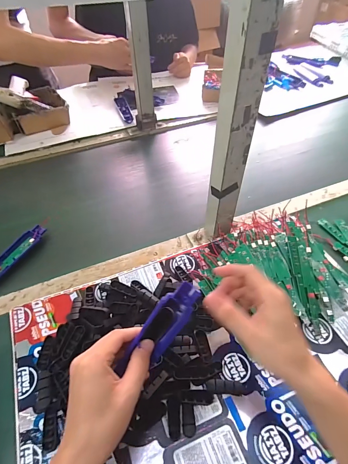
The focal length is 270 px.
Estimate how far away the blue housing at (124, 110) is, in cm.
88.1
